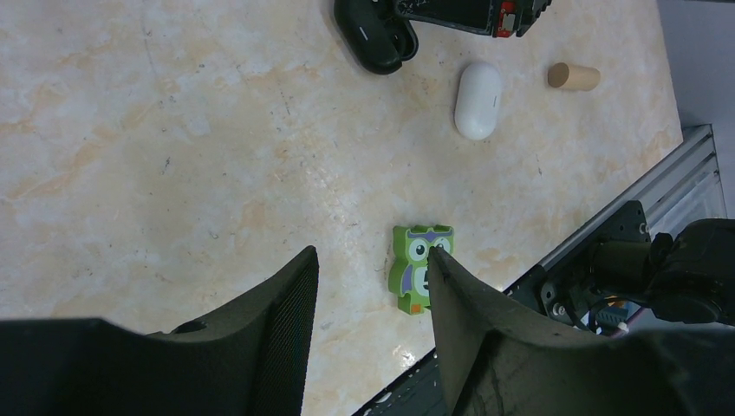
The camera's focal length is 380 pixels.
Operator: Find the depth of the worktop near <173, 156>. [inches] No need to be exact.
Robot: About 9 inches.
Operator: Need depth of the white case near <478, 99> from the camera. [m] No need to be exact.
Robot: About 0.31 metres.
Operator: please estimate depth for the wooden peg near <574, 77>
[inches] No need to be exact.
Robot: About 14 inches.
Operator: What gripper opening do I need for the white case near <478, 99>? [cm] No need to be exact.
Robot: About 4 centimetres.
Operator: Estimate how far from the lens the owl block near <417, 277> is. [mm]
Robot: About 298 millimetres.
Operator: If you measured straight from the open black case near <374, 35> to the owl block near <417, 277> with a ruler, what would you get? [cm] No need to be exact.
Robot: About 18 centimetres.
